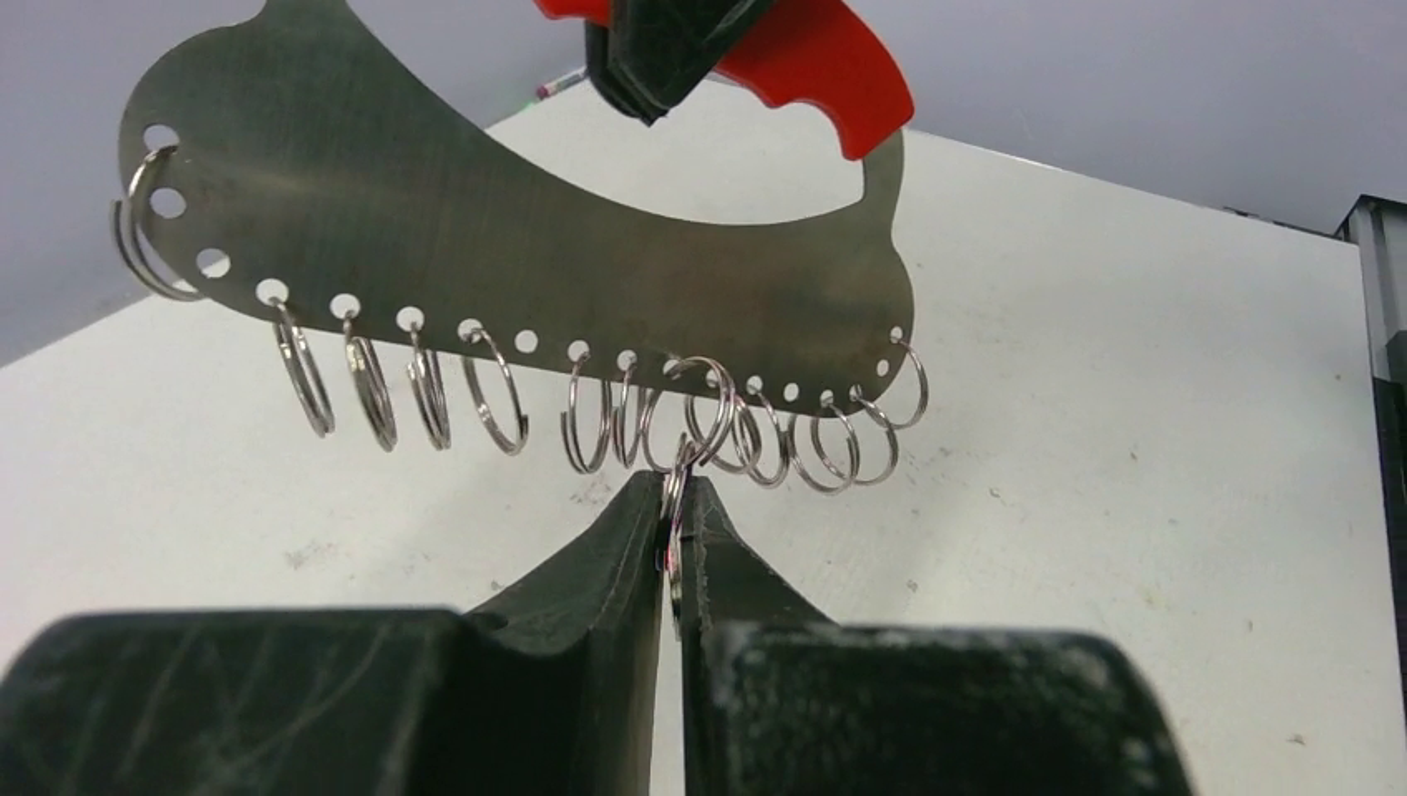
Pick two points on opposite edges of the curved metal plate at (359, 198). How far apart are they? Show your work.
Physical size: about 14.9 cm
Edges: (122, 126), (904, 270)
Apparent size = sqrt((904 - 122)^2 + (270 - 126)^2) = 795 px
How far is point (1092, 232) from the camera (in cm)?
56.4
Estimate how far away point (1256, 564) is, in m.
0.34
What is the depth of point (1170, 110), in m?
0.63
